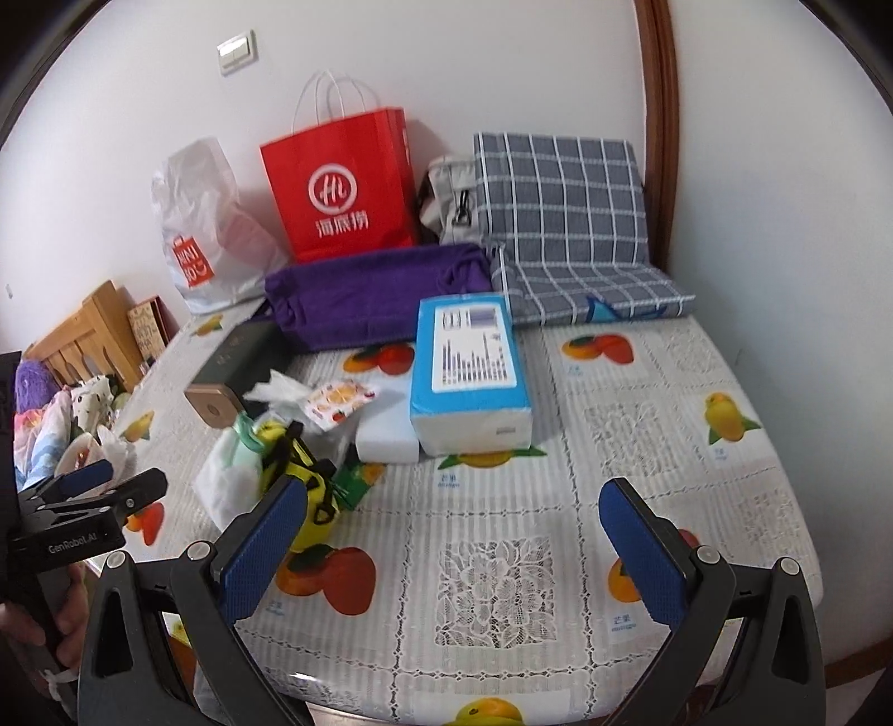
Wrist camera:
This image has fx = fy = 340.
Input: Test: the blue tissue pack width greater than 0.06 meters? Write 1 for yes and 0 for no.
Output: 1
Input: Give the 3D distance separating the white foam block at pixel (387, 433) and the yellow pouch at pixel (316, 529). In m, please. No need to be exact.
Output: 0.09
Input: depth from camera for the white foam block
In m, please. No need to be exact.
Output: 0.26
